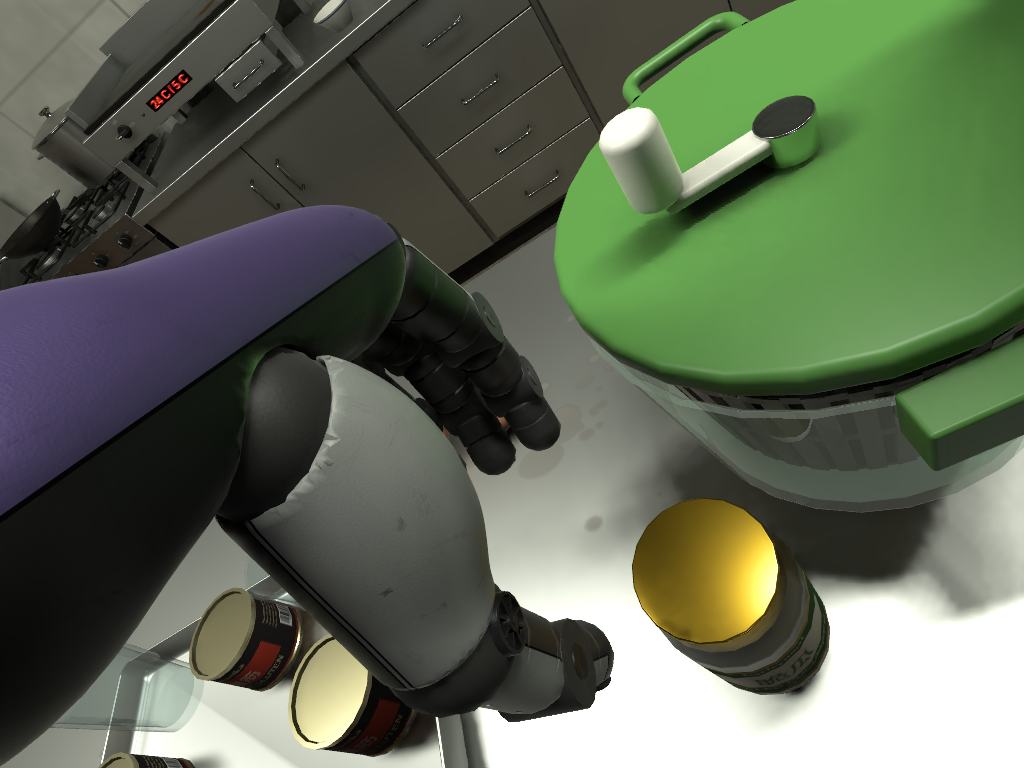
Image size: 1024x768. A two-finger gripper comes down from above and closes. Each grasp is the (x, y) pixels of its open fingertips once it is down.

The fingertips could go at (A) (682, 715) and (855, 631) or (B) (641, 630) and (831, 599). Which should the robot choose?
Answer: B

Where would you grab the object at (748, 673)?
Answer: [[655, 656], [793, 523]]

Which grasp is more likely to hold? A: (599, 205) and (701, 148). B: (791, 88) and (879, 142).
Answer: A

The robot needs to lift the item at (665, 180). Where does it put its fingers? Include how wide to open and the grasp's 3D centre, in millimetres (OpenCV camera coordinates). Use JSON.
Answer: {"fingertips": [[712, 141], [782, 203]], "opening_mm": 64, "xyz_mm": [107, -98, 276]}

